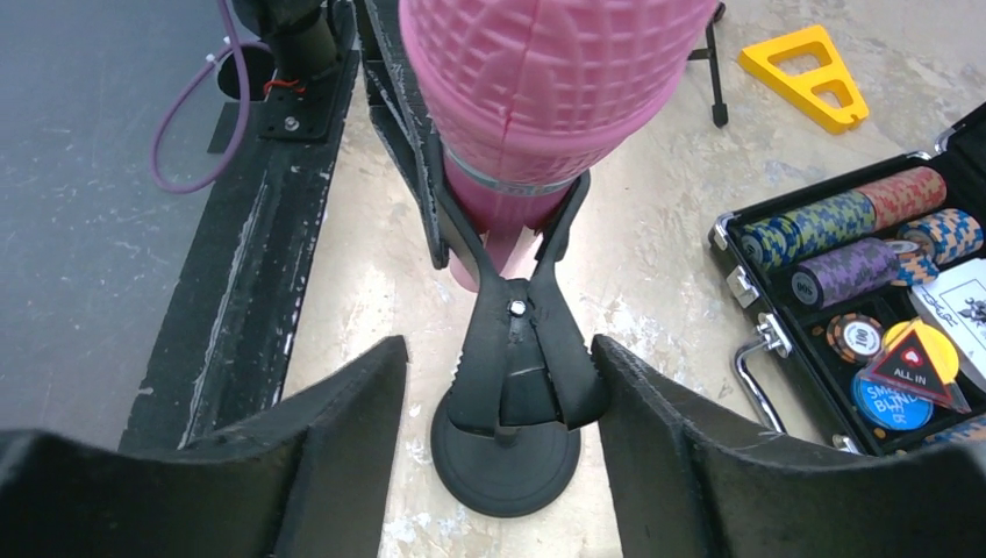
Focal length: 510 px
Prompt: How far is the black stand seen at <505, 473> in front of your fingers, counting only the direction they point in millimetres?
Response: 65 millimeters.

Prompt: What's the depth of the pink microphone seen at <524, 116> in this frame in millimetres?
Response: 92 millimeters.

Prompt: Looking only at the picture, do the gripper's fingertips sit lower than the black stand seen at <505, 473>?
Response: No.

